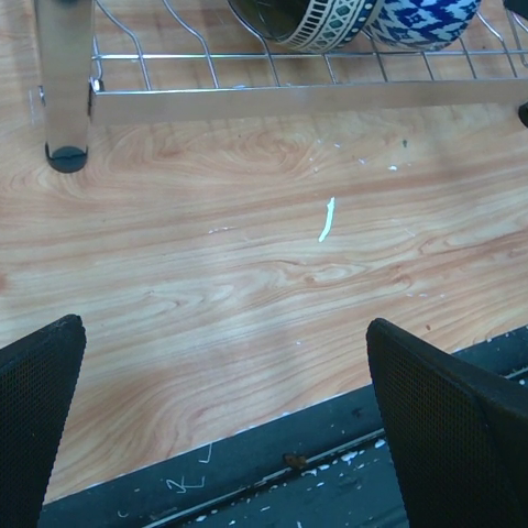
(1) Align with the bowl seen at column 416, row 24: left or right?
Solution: right
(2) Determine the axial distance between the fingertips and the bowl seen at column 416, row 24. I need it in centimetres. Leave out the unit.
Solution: 19.3
